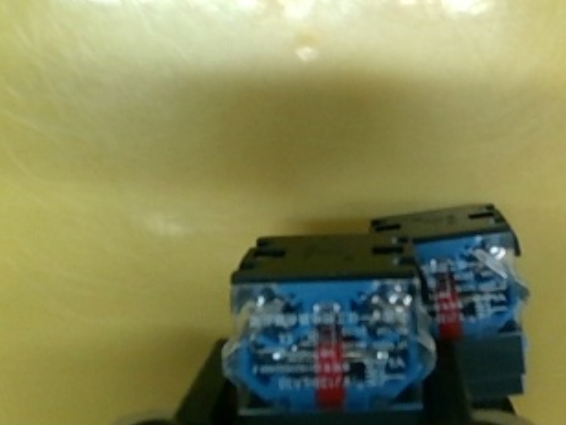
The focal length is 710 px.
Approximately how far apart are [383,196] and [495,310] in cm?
4.3

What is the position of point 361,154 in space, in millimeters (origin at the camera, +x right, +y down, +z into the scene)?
(20, -15, 178)

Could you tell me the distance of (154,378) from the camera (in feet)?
0.630

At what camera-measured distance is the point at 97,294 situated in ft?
0.618

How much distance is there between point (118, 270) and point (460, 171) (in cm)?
8.9

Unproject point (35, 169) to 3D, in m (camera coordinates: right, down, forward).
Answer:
(-0.060, -0.011, 0.183)

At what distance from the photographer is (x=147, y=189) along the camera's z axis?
182 millimetres

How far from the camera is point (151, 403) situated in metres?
0.194

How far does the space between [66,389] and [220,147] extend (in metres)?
0.073

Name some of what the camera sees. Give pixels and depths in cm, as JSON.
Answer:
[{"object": "black-bodied push-button switch", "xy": [325, 367], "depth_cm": 13.0}]

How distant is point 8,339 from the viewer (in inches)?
7.55

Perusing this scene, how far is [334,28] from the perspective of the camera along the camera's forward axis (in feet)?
0.563

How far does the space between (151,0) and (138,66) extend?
0.053ft

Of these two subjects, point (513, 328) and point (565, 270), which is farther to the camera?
point (565, 270)

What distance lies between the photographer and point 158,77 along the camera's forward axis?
0.177 metres

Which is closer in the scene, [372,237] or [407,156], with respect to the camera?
[372,237]

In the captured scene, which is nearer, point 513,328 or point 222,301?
point 513,328

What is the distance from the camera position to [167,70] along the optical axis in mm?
176
